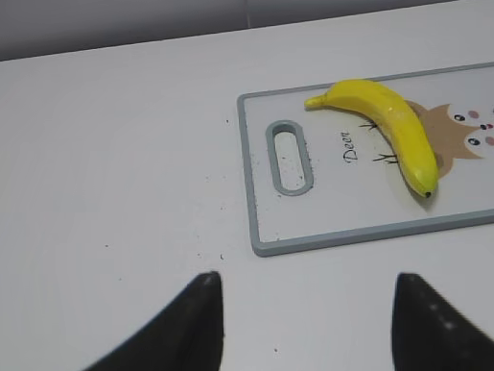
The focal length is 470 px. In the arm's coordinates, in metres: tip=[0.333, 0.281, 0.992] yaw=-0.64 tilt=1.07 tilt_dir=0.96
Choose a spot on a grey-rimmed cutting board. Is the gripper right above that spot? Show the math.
Grey-rimmed cutting board: pixel (268, 245)
Where the gripper would land: below the image
Error right in the image ≈ -0.043 m
Error up in the image ≈ 0.175 m
Image right, in the arm's axes = (cos(yaw), sin(yaw)) = (cos(-0.64), sin(-0.64)) = (0.802, -0.597)
Image up, in the arm's axes = (-sin(yaw), cos(yaw)) = (0.597, 0.802)
Move = error right * image right + error up * image up = -0.043 * (0.802, -0.597) + 0.175 * (0.597, 0.802) = (0.070, 0.166) m
Target = tip + move = (0.333, 0.281) + (0.070, 0.166) = (0.403, 0.447) m
Distance to move = sqrt(0.070^2 + 0.166^2) = 0.180 m
Lined up (within 0.02 m)? 0.180 >= 0.02, so no
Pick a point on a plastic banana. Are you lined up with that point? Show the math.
Plastic banana: pixel (390, 131)
Where the gripper would land: below the image
Error right in the image ≈ 0.078 m
Error up in the image ≈ 0.297 m
Image right, in the arm's axes = (cos(yaw), sin(yaw)) = (cos(-0.64), sin(-0.64)) = (0.802, -0.597)
Image up, in the arm's axes = (-sin(yaw), cos(yaw)) = (0.597, 0.802)
Move = error right * image right + error up * image up = 0.078 * (0.802, -0.597) + 0.297 * (0.597, 0.802) = (0.240, 0.192) m
Target = tip + move = (0.333, 0.281) + (0.240, 0.192) = (0.573, 0.473) m
Distance to move = sqrt(0.240^2 + 0.192^2) = 0.307 m
Lined up (within 0.02 m)? 0.307 >= 0.02, so no
